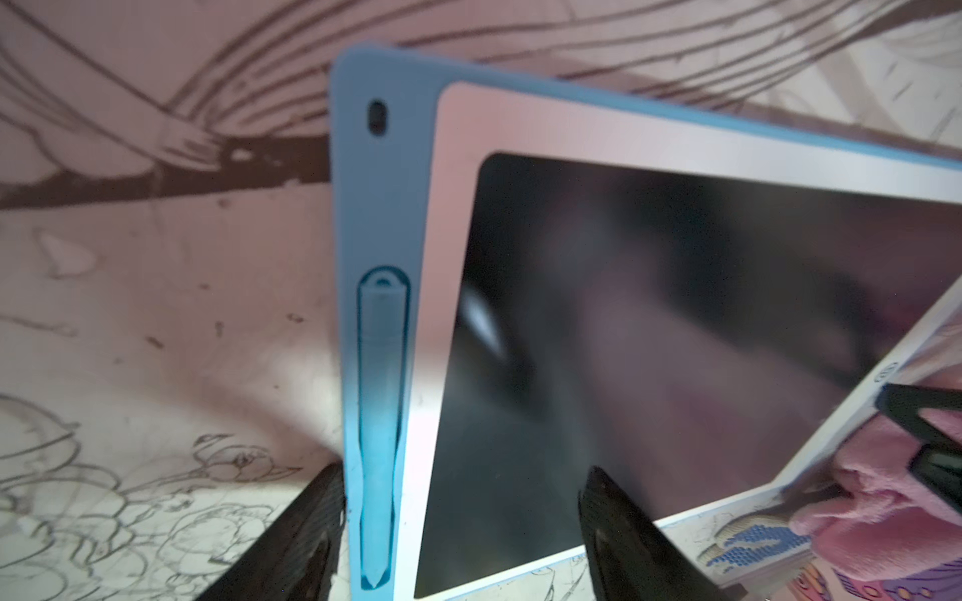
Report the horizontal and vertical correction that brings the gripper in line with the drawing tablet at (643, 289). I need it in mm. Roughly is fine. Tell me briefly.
Just 44 millimeters to the right and 51 millimeters up.
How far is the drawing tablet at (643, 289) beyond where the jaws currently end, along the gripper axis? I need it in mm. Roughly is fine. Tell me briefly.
Looks like 13 millimeters.
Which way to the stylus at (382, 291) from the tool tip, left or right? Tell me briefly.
From what I can see, left.
